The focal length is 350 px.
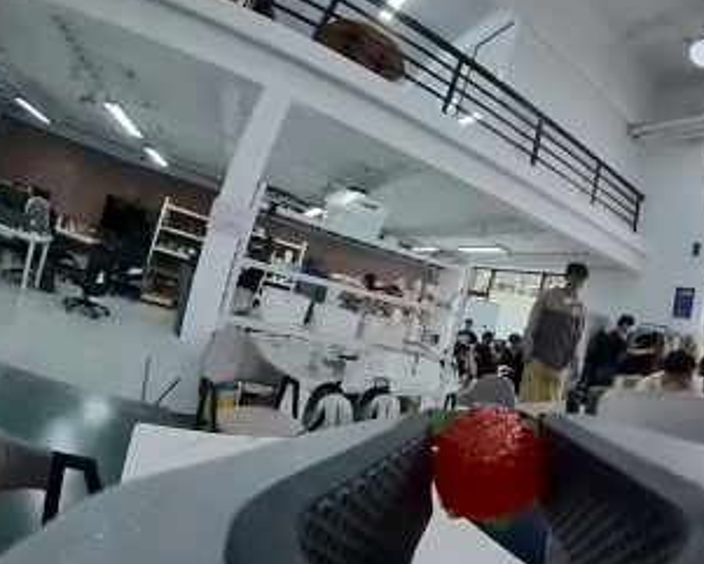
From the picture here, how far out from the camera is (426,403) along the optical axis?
139.28 inches

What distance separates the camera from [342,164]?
4.369 meters

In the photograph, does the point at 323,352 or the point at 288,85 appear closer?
the point at 288,85

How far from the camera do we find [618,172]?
4.143m

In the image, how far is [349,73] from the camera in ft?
8.320

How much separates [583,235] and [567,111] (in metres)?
1.805

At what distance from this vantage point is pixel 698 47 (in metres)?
2.299

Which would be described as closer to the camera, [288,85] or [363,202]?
[288,85]

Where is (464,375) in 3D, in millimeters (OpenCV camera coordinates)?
(1703, 1532, 5403)

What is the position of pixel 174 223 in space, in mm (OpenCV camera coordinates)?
(-3381, -1019, 6844)

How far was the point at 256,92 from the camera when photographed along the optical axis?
2653mm

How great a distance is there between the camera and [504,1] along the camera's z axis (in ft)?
10.714

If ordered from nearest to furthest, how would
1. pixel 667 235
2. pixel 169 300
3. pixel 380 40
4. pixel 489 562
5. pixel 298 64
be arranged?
pixel 489 562 < pixel 298 64 < pixel 380 40 < pixel 667 235 < pixel 169 300

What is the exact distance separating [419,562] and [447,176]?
3.046 m

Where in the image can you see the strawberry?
(489, 457)

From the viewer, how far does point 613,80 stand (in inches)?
149.50

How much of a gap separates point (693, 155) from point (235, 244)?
20.536 feet

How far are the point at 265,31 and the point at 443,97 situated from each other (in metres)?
1.701
